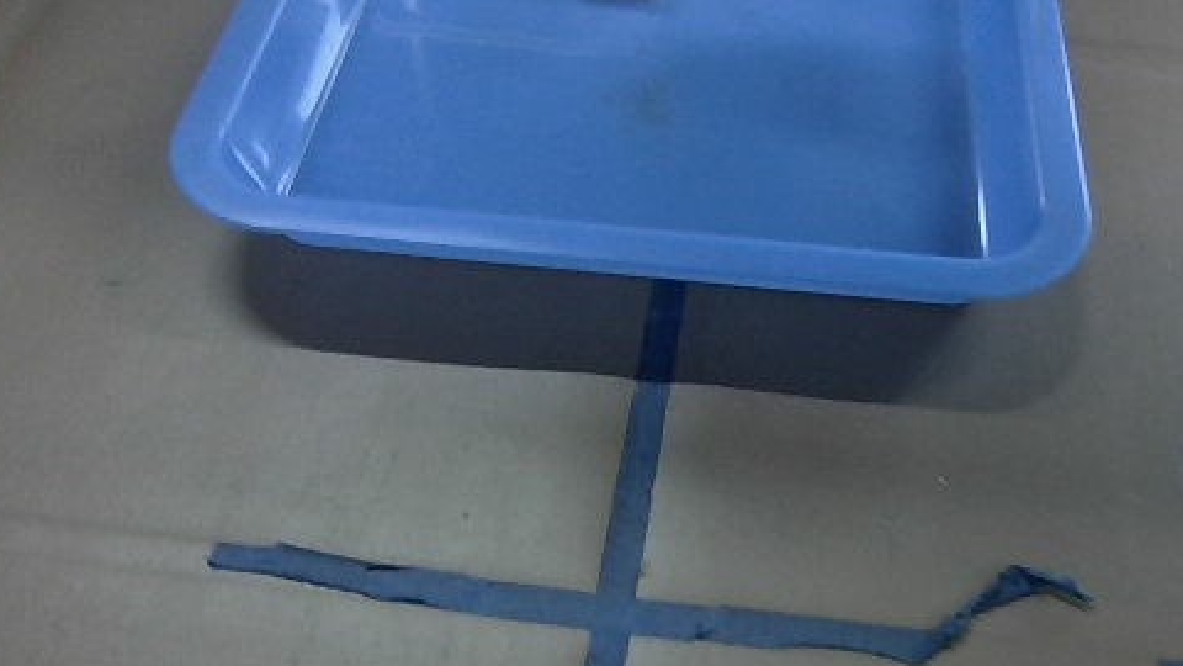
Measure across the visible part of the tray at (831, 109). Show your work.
True size ≈ 27.0 cm
Edges: (200, 82), (1068, 82)
Apparent size = 1068 - 200 = 868 px
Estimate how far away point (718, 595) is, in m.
0.29
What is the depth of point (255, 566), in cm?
28.5
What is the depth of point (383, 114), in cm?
38.2
